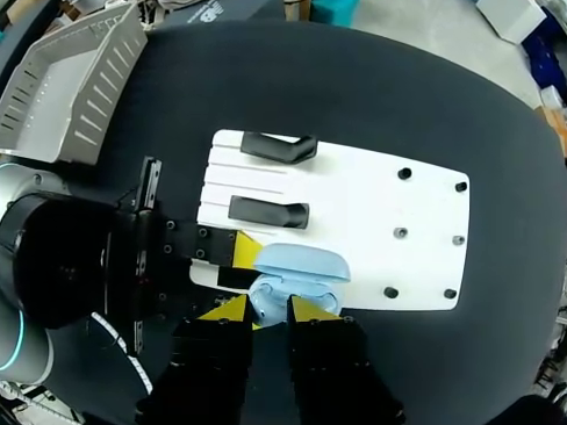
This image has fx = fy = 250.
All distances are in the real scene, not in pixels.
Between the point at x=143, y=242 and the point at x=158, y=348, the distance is 0.187 m.
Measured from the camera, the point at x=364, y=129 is 0.246 m away.
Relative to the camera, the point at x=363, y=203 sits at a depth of 0.231 m.
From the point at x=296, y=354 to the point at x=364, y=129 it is 0.236 m.
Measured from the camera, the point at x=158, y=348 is 0.228 m away.
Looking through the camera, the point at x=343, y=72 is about 0.253 m away.
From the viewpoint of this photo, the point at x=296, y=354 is 0.074 m away.
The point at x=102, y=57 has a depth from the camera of 0.188 m.
